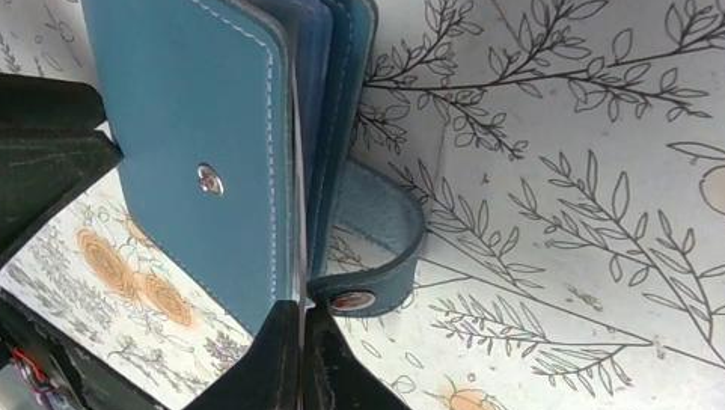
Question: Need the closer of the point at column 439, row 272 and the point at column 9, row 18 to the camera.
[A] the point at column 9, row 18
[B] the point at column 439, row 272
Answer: B

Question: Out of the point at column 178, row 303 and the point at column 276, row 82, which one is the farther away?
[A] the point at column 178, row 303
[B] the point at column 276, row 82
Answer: A

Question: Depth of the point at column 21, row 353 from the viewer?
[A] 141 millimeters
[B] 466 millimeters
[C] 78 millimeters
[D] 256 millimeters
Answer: B

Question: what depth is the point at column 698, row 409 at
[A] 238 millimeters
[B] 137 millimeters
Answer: B

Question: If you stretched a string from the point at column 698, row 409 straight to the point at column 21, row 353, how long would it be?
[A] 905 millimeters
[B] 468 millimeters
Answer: B

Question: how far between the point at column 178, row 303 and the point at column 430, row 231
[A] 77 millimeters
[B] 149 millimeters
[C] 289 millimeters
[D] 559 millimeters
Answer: B

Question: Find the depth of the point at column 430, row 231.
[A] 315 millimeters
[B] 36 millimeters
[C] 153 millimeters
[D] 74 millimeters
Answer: C

